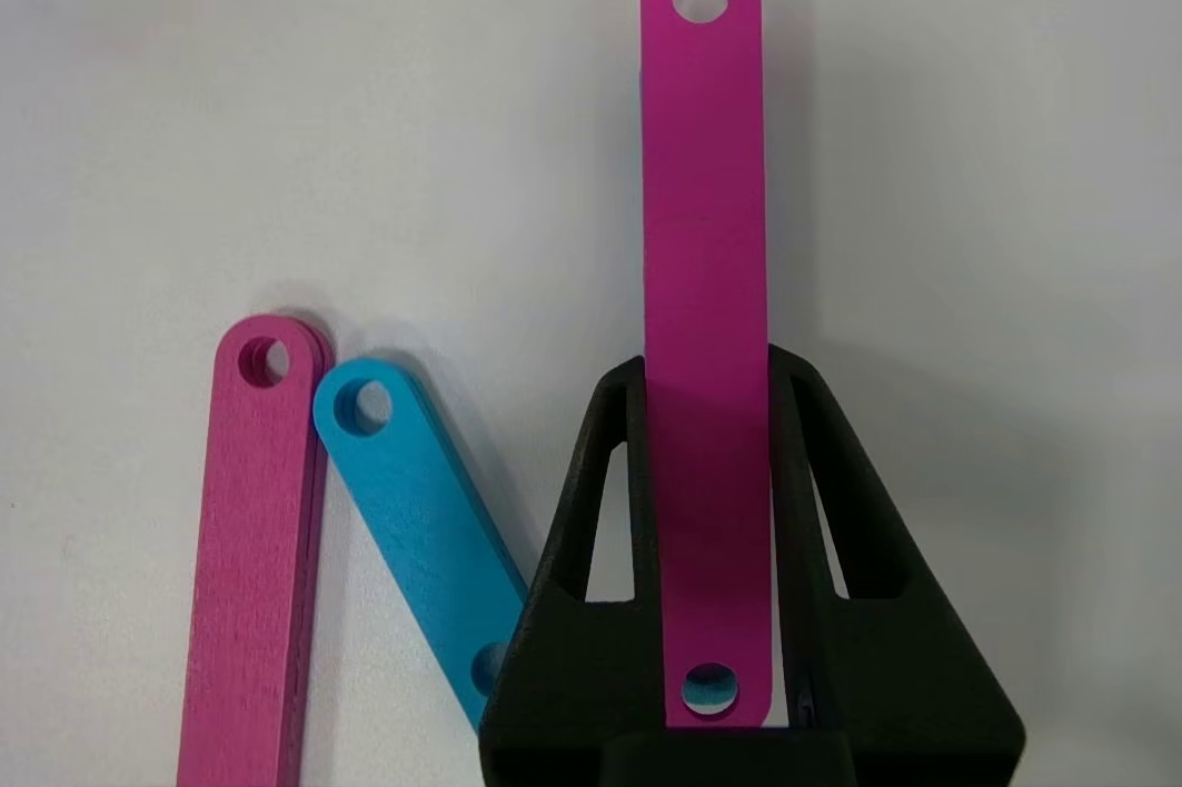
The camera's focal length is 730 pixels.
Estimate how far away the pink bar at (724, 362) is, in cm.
11.3
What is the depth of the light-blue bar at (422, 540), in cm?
12.3
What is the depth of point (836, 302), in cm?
12.8
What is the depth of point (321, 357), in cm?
12.9
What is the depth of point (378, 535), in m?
0.123
